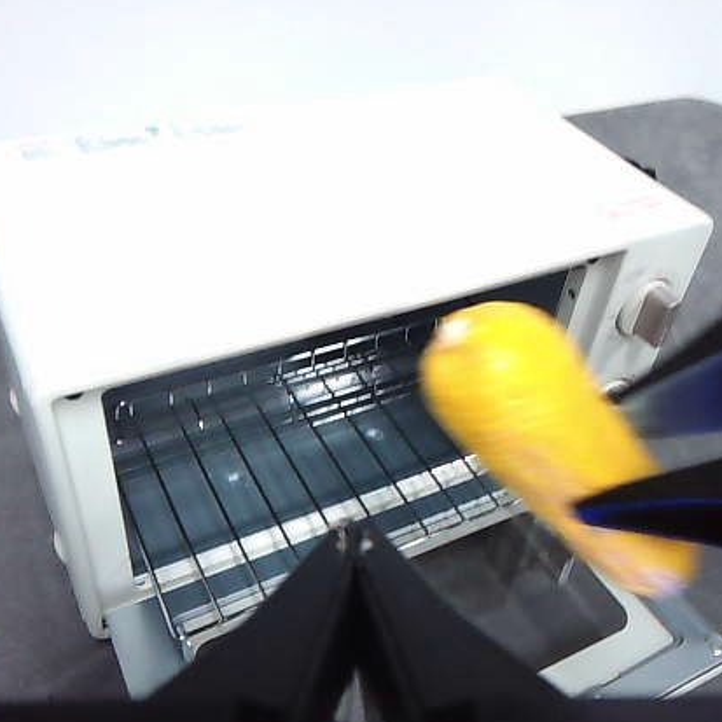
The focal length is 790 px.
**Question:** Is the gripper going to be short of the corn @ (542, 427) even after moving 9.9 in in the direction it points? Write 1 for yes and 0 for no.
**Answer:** 0

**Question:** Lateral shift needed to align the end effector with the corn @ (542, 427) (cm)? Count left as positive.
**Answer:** -5.8

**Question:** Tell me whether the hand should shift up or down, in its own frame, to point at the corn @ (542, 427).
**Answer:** down

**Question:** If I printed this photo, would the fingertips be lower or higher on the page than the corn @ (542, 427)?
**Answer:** lower

